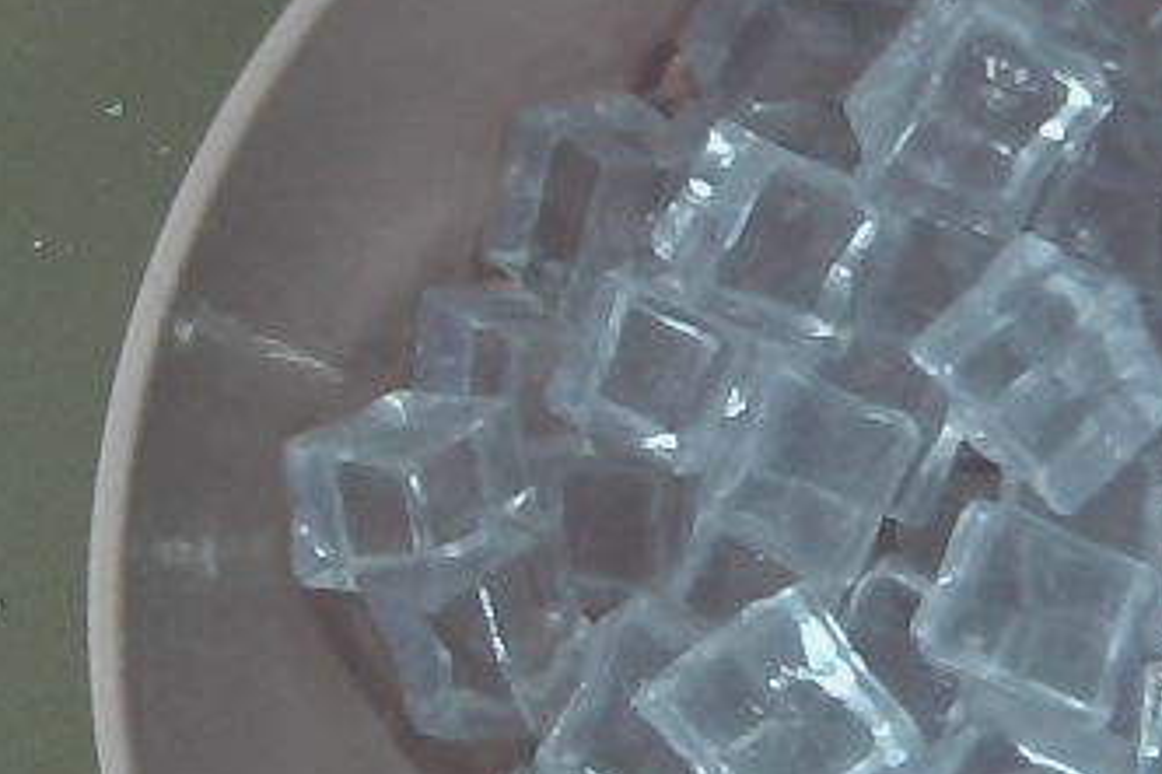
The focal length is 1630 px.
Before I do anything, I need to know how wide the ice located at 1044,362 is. Around 2.7 centimetres
